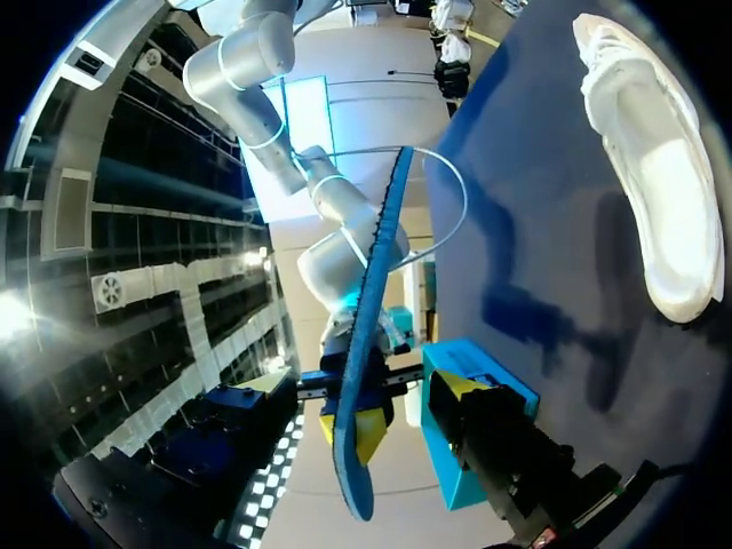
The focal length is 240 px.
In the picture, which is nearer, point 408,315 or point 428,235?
point 408,315

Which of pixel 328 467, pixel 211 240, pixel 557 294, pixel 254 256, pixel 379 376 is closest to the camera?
pixel 379 376

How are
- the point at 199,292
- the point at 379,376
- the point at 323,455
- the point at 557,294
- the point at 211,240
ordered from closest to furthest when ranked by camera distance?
the point at 379,376 → the point at 557,294 → the point at 323,455 → the point at 199,292 → the point at 211,240

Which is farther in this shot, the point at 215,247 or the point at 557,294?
the point at 215,247

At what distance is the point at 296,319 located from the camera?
8.108 ft

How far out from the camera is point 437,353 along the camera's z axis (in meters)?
0.58

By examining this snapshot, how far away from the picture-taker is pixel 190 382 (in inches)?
138.29

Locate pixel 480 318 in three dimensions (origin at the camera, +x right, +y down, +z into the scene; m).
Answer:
(0.298, 0.098, 0.561)

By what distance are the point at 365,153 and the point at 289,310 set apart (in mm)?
1703

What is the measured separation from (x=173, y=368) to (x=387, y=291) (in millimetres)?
4104

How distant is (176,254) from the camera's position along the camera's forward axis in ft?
11.80

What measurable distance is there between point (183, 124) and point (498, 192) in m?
5.73

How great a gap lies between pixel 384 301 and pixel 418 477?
172.4 cm

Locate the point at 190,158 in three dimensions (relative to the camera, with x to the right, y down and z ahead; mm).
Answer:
(-3646, -2560, 3632)

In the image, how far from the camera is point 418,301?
5.899 ft

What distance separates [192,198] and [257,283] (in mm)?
2931

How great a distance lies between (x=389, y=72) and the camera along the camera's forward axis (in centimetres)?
156.9

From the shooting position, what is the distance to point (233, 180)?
515.1 cm

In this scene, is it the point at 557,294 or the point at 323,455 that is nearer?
the point at 557,294

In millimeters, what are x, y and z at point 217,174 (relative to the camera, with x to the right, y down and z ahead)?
(-3449, -2499, 4567)

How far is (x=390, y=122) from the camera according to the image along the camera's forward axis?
1.81 meters

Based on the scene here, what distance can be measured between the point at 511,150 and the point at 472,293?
38.6 centimetres

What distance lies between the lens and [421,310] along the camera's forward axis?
1969 mm
